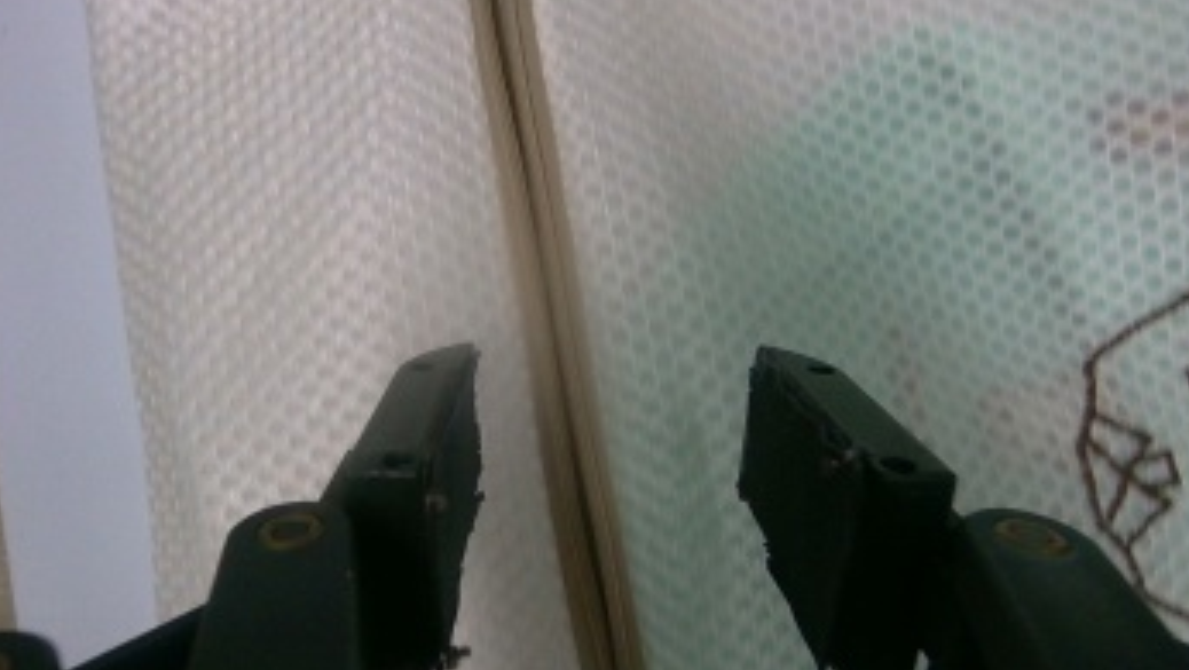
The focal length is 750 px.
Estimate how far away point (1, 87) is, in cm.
14.8
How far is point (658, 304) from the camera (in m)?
0.14
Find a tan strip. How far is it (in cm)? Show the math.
Location: (582, 503)
Opposite edges: (535, 379), (589, 369)
Span in the image = sqrt((589 - 535)**2 + (379 - 369)**2) = 55 px
True span ~ 1.1 cm
Distance = focal length * true span / span in the image = 750 * 1.1 / 55 = 15.0 cm
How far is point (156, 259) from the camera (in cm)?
14.5
